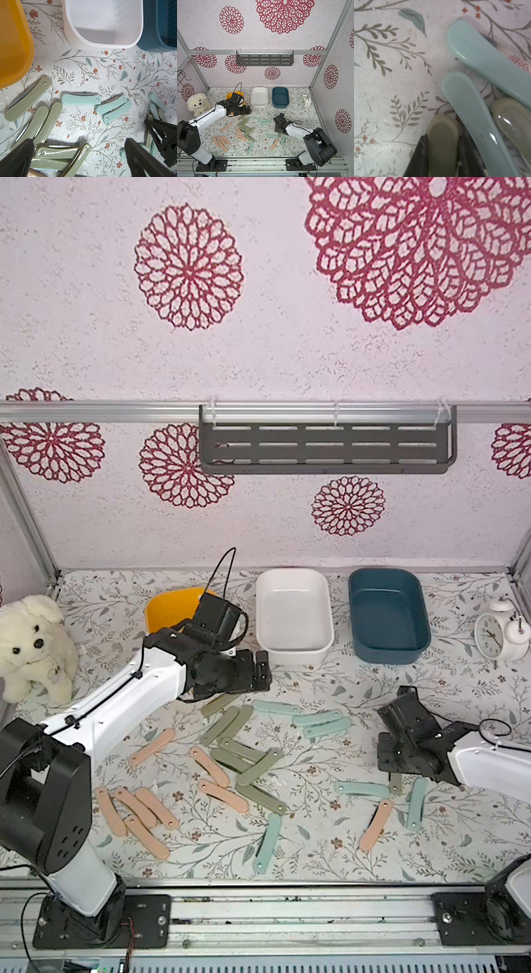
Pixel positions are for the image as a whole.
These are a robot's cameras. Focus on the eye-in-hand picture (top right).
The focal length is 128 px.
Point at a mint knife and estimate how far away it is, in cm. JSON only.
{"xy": [476, 117], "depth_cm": 9.2}
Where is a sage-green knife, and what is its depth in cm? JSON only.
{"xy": [443, 149], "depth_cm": 8.7}
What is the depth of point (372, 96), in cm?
10.1
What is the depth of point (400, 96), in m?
0.100
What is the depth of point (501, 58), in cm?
9.1
